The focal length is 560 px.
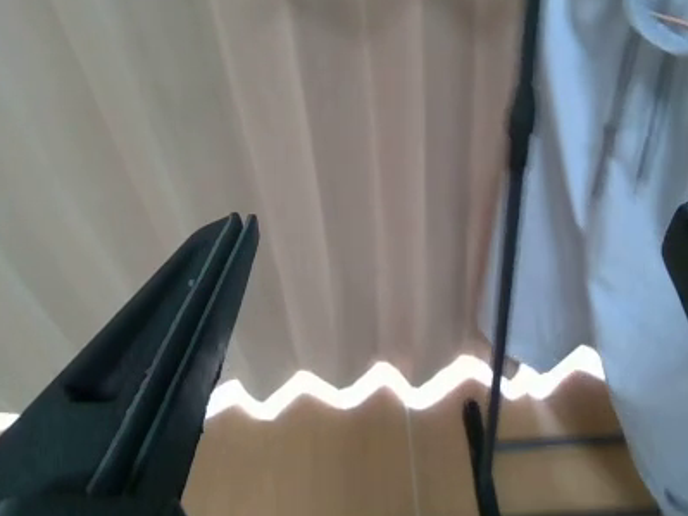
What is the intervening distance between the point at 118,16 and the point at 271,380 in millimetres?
746

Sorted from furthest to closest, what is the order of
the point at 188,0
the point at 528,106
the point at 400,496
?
the point at 400,496
the point at 188,0
the point at 528,106

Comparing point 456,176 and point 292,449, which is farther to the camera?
point 292,449

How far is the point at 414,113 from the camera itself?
782 millimetres

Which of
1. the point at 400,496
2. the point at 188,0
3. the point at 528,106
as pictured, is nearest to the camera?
the point at 528,106

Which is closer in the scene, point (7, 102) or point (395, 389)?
point (7, 102)

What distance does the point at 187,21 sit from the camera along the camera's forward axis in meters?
0.715

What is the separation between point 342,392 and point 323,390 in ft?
0.133

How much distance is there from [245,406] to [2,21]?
0.822m

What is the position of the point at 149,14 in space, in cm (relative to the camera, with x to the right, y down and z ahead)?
(-23.4, -29.7, 71.1)

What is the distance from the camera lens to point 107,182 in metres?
0.871

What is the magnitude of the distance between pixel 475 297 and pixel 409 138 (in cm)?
35.9

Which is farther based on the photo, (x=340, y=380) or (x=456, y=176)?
(x=340, y=380)

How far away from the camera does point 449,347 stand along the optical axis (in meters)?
1.118

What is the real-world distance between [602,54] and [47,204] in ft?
2.627

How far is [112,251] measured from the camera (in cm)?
96.2

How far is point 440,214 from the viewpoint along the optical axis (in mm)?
901

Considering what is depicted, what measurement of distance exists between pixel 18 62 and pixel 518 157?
25.13 inches

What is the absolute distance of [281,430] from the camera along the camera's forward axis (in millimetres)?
1202

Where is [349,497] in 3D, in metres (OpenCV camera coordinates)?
(0.013, 0.458, 1.076)

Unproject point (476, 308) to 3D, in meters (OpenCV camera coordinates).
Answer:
(0.253, 0.094, 1.037)

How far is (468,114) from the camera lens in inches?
30.71

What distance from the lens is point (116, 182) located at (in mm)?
871
